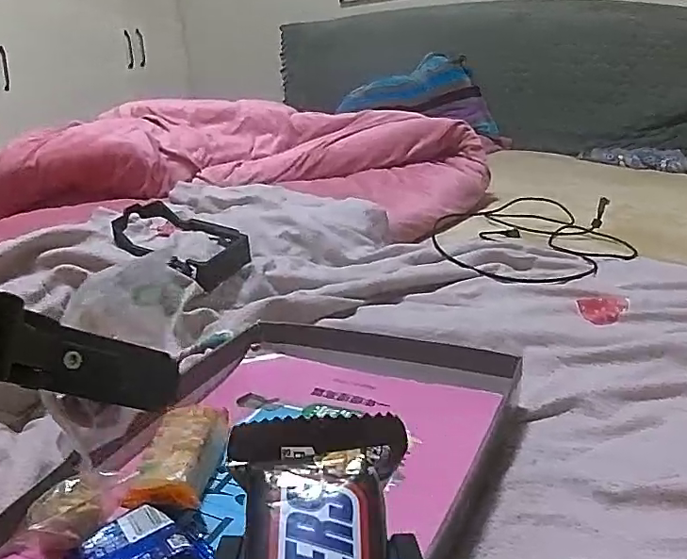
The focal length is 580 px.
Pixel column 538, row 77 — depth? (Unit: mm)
Around 2006mm

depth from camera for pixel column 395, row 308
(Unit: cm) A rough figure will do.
Around 55cm

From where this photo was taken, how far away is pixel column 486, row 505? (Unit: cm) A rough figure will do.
Around 29cm

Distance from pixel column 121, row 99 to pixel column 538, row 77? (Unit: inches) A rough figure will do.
Around 78in

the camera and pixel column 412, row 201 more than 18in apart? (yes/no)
Yes

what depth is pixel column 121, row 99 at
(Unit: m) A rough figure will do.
Around 2.75m

